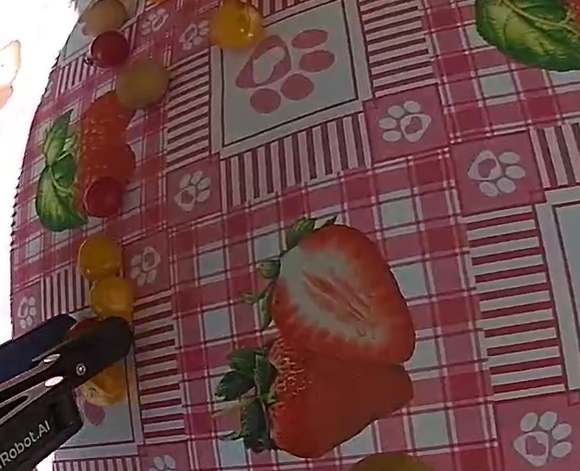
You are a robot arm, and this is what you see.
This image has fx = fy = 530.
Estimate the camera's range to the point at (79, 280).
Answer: Close to 264 mm.
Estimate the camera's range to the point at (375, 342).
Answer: Close to 184 mm.
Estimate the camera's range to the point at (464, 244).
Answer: Close to 179 mm.
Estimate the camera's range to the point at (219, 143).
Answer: Close to 242 mm.
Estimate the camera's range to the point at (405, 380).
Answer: Close to 175 mm.
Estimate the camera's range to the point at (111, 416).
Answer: Close to 233 mm.
